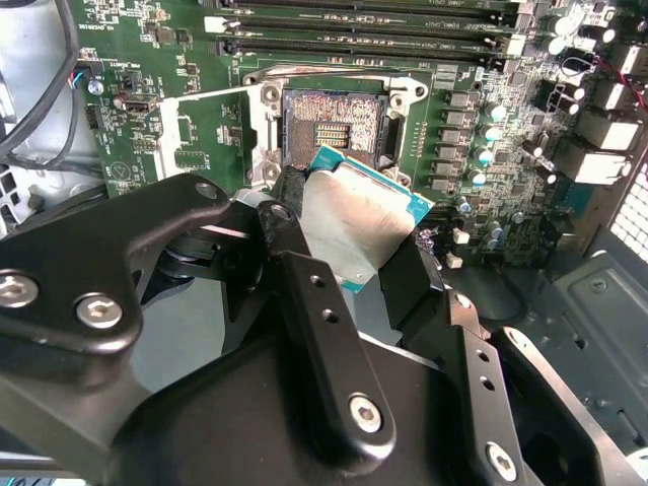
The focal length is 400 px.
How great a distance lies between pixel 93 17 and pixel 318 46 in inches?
4.60

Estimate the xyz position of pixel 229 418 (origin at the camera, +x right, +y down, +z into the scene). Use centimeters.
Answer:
(-1.4, 2.6, 6.0)

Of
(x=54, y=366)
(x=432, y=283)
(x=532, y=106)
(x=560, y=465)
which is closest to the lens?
(x=54, y=366)

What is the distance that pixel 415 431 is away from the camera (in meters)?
0.072

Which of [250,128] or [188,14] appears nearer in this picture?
[188,14]

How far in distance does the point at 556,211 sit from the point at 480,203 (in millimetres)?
52

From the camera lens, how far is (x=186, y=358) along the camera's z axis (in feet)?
0.689

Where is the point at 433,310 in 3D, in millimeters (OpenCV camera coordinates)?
(32, 20, 116)

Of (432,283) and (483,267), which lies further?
(483,267)

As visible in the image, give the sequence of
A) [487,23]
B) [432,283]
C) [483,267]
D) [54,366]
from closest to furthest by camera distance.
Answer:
[54,366]
[432,283]
[487,23]
[483,267]

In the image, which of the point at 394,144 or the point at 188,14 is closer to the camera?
the point at 188,14

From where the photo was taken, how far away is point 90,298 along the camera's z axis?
0.212ft

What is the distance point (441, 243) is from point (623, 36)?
148 millimetres

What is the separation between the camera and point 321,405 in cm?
6.3

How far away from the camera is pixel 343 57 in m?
0.213

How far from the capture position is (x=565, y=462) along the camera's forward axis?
0.084 meters

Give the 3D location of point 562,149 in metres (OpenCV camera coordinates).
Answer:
(0.142, -0.056, 0.238)

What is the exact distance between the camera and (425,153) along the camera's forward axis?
245 mm

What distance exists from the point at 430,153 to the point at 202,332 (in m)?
0.171

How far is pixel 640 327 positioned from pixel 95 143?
311 mm

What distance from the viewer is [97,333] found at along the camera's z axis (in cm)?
6.1

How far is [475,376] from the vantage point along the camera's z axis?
8.4 centimetres
